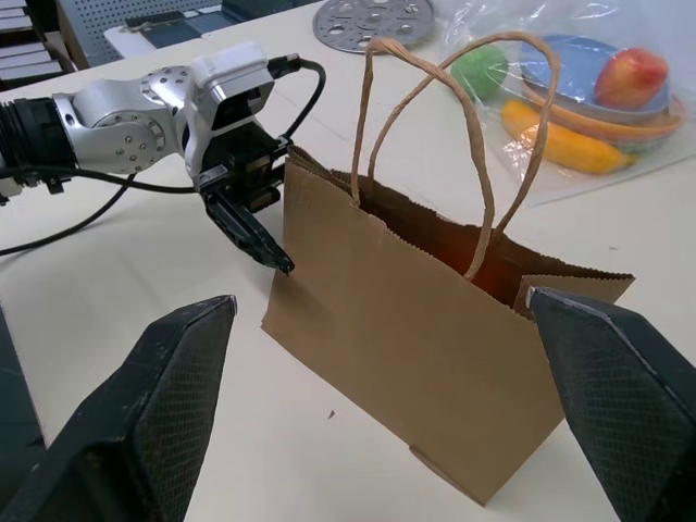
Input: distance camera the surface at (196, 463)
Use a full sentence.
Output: Looking through the camera, the surface at (196, 463) is about 7.7 centimetres away.
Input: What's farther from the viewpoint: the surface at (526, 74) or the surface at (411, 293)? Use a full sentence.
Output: In terms of distance to the camera, between the surface at (526, 74) and the surface at (411, 293) the larger belongs to the surface at (526, 74).
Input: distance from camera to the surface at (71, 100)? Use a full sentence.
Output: The surface at (71, 100) lies at roughly 29.2 centimetres from the camera.
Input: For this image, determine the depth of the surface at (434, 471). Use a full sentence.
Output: The range from the camera to the surface at (434, 471) is 28.7 centimetres.
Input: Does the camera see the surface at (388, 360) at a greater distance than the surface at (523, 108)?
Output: Nope
